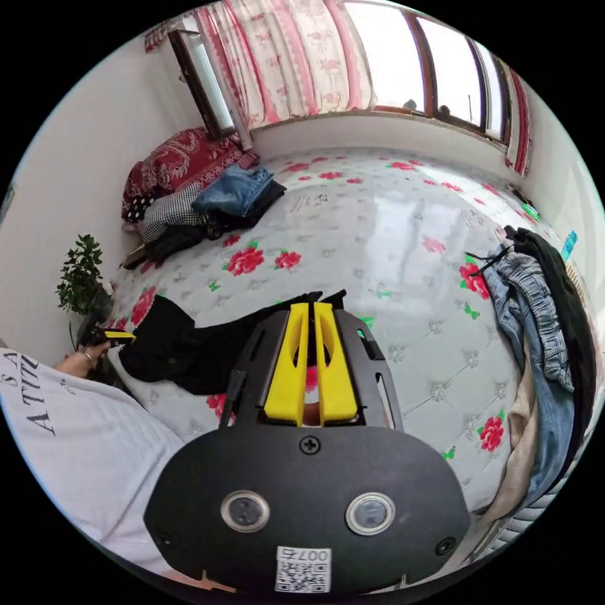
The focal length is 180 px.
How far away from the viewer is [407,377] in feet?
1.470

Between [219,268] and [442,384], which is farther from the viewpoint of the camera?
[219,268]

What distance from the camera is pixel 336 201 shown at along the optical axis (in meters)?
1.012

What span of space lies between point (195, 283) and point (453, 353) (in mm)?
1201

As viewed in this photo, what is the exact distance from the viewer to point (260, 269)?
2.645ft

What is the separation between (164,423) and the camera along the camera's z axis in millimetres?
488

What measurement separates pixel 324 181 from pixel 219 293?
1.218m

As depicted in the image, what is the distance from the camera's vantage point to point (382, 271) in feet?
2.170

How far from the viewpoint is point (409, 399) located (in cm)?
41.4

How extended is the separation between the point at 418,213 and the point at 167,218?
1.616 metres

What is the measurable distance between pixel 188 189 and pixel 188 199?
0.144 metres

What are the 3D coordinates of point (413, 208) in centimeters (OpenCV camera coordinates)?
(67.0, -61.2, 86.0)

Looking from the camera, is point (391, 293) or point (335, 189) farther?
point (335, 189)

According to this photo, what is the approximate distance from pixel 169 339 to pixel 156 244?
87.8 cm

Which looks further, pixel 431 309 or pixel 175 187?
pixel 175 187

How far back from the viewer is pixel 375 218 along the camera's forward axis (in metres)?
0.848

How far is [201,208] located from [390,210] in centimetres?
117.1

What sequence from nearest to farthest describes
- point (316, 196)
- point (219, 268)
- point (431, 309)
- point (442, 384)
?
point (442, 384) → point (431, 309) → point (219, 268) → point (316, 196)

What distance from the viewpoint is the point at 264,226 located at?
3.316 feet

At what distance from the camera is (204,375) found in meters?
0.566

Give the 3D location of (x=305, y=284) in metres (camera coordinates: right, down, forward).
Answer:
(0.007, -0.098, 0.702)

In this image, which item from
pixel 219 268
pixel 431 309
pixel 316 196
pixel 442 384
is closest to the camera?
pixel 442 384

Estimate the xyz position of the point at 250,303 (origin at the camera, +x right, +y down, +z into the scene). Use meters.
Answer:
(-0.218, -0.024, 0.710)
